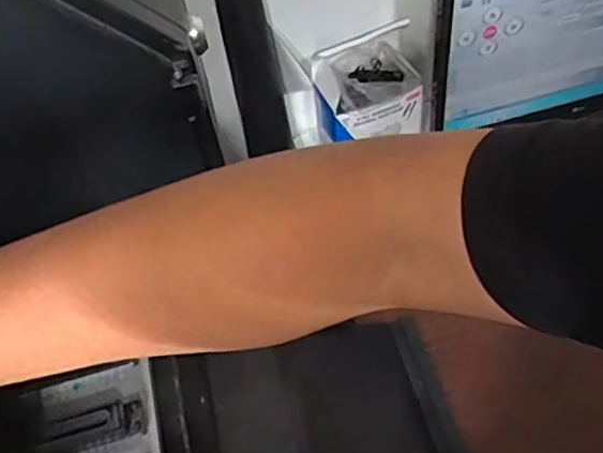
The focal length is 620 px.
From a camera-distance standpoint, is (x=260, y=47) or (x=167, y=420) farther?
(x=260, y=47)

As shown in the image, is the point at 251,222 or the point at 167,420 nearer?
the point at 251,222

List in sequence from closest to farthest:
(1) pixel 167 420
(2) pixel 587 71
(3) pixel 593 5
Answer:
(1) pixel 167 420 → (3) pixel 593 5 → (2) pixel 587 71

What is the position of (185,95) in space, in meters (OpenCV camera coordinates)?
(-0.075, -0.085, 0.407)

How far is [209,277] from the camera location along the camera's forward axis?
0.260m

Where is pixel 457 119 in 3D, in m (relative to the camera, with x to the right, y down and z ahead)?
(0.205, -0.140, 0.802)

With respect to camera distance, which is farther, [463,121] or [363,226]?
[463,121]

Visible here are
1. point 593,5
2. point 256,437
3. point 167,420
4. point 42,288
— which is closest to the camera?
point 42,288

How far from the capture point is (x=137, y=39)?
374 mm

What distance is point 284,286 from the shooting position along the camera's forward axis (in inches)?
10.50

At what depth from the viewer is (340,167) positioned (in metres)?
0.282

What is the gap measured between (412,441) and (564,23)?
525 mm

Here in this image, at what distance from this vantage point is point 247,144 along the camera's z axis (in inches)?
31.72

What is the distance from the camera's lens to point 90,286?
257mm

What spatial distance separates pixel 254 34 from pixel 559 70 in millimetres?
397

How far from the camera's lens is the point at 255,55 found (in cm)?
74.0

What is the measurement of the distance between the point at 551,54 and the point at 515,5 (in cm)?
11.0

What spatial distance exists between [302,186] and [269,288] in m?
0.047

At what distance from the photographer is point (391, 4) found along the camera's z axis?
783mm

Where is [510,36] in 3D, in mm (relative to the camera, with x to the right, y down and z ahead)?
(249, -226, 726)

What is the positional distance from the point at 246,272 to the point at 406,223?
71 mm

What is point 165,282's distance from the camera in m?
0.259

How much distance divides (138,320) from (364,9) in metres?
0.634
